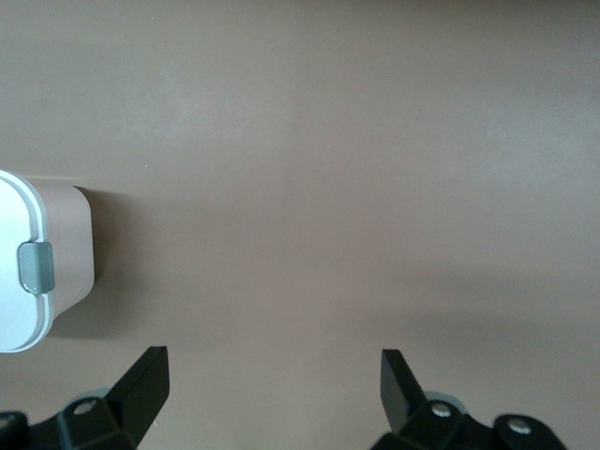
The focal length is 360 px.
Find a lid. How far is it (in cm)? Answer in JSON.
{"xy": [25, 248], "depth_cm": 40.3}
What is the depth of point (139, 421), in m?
0.12
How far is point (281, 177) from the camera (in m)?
0.56
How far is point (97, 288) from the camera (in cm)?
60.4
